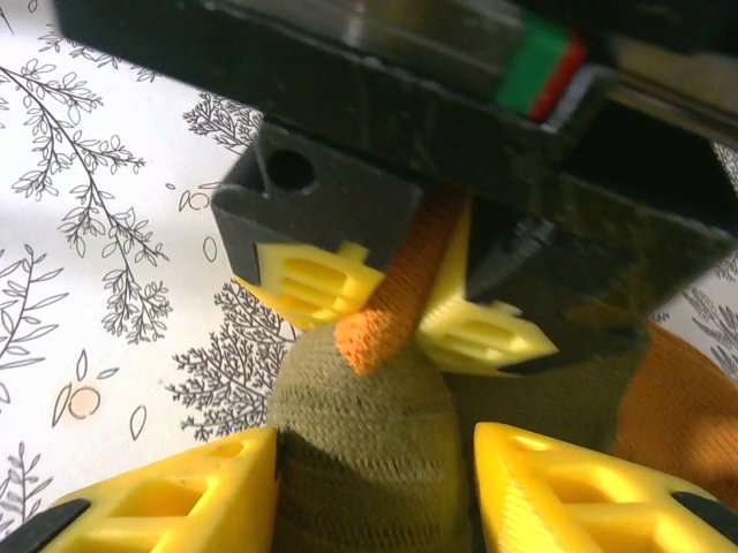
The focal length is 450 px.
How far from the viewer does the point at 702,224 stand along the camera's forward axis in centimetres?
4.1

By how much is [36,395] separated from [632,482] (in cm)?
13.2

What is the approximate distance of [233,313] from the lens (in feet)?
0.428

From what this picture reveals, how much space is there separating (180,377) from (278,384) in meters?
0.039

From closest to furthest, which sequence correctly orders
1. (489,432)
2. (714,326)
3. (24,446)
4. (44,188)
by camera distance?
1. (489,432)
2. (24,446)
3. (44,188)
4. (714,326)

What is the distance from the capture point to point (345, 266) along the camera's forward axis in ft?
0.208

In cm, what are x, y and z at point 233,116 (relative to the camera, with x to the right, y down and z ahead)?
(-4.8, -5.5, 15.4)

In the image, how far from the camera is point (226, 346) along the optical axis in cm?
12.7

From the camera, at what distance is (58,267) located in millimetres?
124

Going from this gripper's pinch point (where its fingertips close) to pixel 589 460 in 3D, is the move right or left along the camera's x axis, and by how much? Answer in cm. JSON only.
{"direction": "right", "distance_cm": 3.4}

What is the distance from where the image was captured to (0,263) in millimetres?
121

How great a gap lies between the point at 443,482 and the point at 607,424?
0.203 feet

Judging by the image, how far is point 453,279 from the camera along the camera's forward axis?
0.070m

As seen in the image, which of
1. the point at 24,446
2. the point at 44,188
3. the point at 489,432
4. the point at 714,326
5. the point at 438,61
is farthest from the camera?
the point at 714,326

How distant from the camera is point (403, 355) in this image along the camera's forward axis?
0.289 feet

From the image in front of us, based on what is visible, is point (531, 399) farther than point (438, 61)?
Yes

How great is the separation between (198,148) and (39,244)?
54 millimetres

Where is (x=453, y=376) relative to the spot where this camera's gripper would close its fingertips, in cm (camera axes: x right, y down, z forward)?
(1.9, -1.1, 1.9)

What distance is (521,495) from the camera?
63 millimetres

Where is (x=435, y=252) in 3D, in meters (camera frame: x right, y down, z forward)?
(0.011, -0.004, 0.076)

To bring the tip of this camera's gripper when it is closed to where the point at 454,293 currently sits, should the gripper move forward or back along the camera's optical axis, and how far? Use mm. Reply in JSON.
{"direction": "back", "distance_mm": 26}

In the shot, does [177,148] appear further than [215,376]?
Yes

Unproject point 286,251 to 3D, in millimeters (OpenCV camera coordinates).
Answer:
(-12, -3, 64)

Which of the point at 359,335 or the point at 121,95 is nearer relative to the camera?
the point at 359,335

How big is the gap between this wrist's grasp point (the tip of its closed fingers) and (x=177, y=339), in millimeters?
66

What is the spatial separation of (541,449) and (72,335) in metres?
0.118

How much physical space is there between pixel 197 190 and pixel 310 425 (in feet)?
0.291
